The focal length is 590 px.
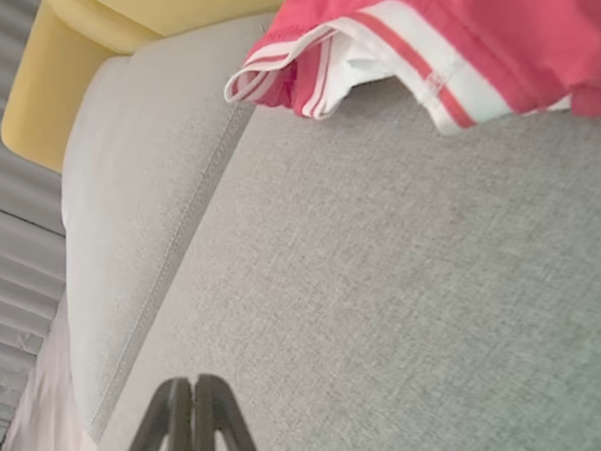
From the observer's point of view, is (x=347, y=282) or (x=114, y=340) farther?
(x=114, y=340)

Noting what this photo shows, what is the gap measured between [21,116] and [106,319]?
2.33m

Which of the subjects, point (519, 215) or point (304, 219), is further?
point (304, 219)

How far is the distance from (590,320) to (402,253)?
0.07 metres

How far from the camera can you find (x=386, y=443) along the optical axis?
0.600ft

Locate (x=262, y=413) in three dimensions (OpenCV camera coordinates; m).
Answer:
(-0.015, 0.077, 0.239)

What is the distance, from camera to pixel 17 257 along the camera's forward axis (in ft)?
11.92

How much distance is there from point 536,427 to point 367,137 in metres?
0.15

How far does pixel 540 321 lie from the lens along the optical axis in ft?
0.54

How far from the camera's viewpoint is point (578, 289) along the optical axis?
16.1 centimetres

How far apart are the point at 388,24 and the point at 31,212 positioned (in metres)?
3.82

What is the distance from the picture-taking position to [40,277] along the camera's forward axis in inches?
145.94

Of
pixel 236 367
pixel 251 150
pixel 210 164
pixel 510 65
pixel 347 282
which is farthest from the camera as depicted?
pixel 210 164

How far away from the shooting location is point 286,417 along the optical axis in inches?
8.88

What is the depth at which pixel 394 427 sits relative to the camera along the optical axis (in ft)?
0.60

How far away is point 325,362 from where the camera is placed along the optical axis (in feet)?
0.73

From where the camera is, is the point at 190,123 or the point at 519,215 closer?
the point at 519,215

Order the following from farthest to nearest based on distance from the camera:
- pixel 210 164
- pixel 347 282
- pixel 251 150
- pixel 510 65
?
pixel 210 164
pixel 251 150
pixel 347 282
pixel 510 65

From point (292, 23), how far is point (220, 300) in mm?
139

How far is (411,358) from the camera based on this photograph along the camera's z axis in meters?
0.19

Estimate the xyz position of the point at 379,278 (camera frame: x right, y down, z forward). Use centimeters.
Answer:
(2.7, 1.9, 21.9)

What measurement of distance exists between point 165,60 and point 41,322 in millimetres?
3279

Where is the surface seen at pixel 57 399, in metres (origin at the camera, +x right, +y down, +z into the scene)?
(-1.150, 0.811, 2.600)
